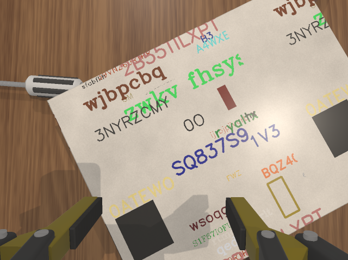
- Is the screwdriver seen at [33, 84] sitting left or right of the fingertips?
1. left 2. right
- 1. left
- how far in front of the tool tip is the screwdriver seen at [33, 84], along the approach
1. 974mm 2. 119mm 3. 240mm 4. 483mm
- 2. 119mm
